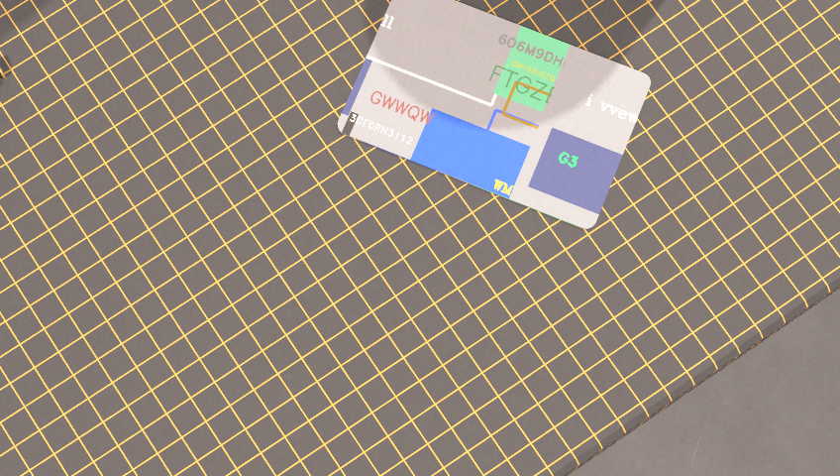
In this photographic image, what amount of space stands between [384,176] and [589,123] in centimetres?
6.6

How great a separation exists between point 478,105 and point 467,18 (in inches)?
1.15

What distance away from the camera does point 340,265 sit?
51.8 cm

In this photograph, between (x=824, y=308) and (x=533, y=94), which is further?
(x=824, y=308)

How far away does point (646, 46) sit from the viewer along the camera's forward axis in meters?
0.534

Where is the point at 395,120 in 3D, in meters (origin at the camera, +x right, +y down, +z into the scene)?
(-0.008, -0.037, 0.528)

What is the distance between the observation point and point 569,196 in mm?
522

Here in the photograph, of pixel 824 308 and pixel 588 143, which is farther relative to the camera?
pixel 824 308

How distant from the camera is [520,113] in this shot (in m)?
0.528

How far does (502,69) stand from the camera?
531 mm

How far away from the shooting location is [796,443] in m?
1.132

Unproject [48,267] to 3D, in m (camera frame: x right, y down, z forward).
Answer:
(-0.114, 0.009, 0.518)

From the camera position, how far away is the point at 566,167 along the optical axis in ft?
1.719

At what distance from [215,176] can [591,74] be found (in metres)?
0.122

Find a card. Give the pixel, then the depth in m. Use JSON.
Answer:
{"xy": [496, 106], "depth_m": 0.529}

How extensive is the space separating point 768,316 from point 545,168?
82mm

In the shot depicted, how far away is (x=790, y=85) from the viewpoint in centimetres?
53.1

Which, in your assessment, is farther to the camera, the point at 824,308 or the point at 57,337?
the point at 824,308
